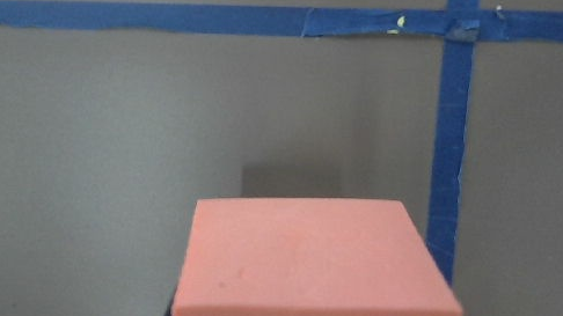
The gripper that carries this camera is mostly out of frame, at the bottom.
**Question:** The orange block closer than 3cm to the fingertips? (Y/N)
**Answer:** N

